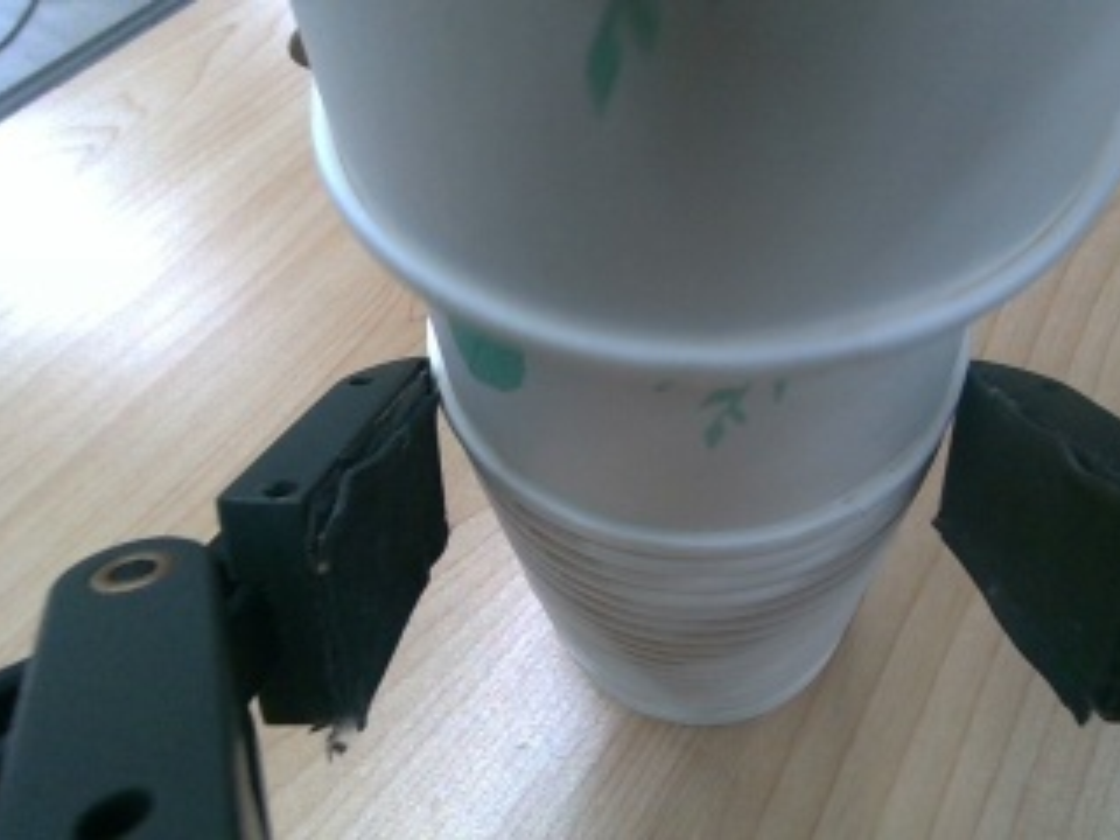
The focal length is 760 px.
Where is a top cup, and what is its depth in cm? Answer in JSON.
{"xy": [712, 183], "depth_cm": 4.4}
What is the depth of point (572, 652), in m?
0.165
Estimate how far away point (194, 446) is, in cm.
21.1
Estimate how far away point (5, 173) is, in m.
0.278
